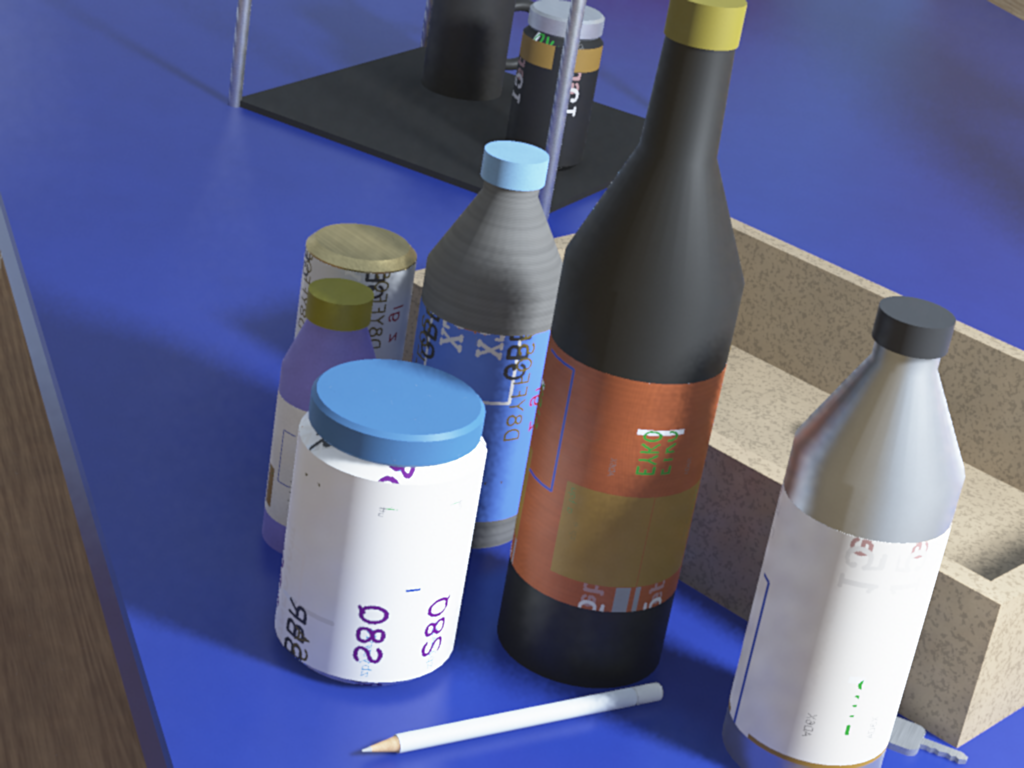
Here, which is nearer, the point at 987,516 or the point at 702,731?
the point at 702,731

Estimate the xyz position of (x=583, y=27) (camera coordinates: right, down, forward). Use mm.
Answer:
(51, -256, 1412)

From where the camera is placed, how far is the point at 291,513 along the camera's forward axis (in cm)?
82.7

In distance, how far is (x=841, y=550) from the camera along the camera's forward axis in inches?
30.21

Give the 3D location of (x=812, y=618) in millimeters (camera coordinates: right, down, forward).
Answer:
(120, 94, 783)

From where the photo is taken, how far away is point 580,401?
811mm

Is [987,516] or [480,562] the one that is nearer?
[480,562]

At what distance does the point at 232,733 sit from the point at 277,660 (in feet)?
0.187

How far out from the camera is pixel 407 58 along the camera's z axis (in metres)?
1.665

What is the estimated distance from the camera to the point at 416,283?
3.438ft

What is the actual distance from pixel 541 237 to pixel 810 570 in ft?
0.717

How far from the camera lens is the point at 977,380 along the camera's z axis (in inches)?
43.55

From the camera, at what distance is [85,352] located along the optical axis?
108.1 centimetres

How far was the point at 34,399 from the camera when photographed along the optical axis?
2.379 meters

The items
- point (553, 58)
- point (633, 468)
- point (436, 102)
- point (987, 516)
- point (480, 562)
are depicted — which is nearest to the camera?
point (633, 468)

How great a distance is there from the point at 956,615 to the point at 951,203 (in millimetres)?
765

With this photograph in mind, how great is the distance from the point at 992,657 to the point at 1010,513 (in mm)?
237
